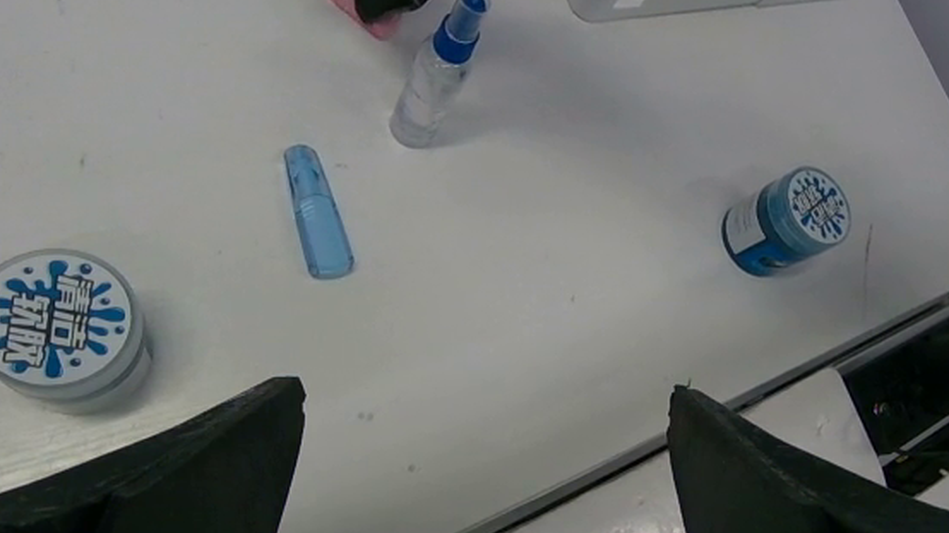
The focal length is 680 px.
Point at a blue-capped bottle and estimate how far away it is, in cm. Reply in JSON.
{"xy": [442, 65], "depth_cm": 37.3}
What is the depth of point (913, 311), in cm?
60.5
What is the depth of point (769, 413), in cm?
50.0
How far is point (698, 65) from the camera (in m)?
0.578
